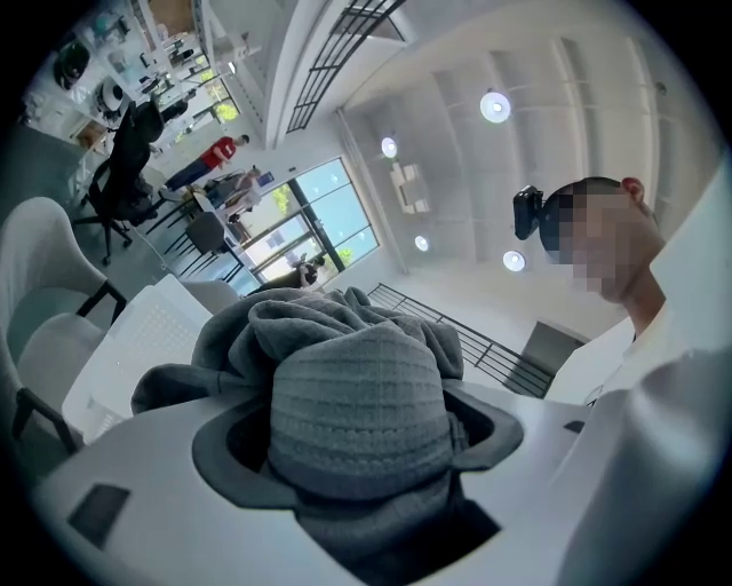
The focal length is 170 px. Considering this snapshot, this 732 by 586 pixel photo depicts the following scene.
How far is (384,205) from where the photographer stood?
542.8 centimetres

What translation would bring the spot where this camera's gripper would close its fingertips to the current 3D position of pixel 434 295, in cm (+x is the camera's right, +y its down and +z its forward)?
(204.7, 0.4, 483.6)

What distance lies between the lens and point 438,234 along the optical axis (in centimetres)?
497.3

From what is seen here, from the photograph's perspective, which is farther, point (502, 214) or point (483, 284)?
point (483, 284)

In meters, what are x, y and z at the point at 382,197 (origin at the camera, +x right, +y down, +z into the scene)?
(0.577, -3.202, 5.271)

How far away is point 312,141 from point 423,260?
523.7cm

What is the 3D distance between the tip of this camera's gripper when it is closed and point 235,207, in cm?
500.3

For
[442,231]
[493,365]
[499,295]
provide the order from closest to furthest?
[493,365]
[499,295]
[442,231]

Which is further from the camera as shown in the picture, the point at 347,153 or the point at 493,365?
the point at 347,153

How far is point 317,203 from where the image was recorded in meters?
4.66

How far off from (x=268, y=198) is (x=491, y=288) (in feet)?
21.49

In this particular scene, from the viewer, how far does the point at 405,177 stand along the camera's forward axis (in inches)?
172.41

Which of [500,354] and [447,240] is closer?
[500,354]

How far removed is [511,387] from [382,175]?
6510 mm

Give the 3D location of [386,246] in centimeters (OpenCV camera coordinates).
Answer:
(75.1, -170.5, 606.2)

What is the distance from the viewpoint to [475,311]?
3.99m

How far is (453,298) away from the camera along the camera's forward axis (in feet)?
14.96

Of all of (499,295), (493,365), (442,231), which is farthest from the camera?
(442,231)

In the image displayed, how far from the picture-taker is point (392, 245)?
5915mm

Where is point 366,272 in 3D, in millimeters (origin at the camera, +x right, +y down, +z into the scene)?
(50, -739, 6030)

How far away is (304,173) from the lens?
414.8 centimetres

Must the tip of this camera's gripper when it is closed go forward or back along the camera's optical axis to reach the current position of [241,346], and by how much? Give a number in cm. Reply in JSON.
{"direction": "back", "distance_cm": 2.7}

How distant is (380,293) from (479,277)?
3.27 metres

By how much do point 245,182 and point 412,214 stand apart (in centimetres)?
459.8

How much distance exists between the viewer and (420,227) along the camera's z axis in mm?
5259

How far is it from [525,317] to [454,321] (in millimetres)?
1772

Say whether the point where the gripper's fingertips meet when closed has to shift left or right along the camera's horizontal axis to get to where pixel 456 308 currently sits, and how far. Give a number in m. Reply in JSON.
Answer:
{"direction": "right", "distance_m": 2.457}
